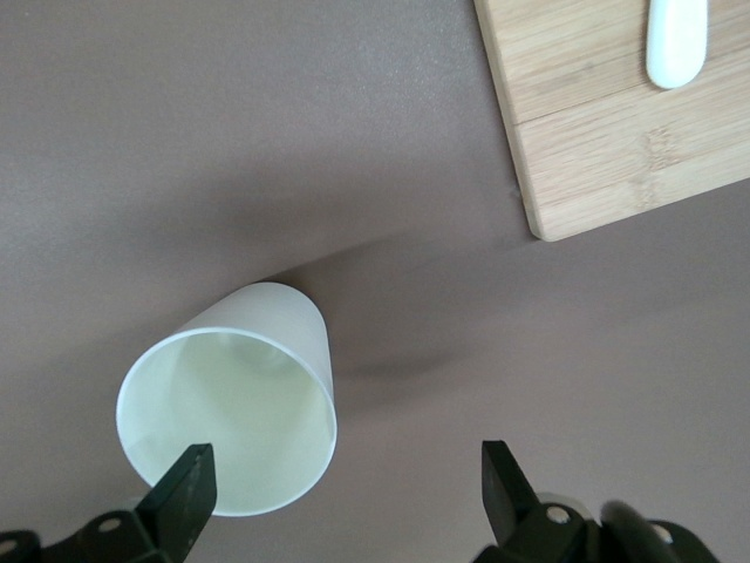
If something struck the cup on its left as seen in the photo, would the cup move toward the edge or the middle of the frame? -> The middle.
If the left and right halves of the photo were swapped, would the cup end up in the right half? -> Yes.
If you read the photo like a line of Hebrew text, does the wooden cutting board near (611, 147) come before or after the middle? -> Before.
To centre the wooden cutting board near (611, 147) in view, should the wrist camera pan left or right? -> Right.
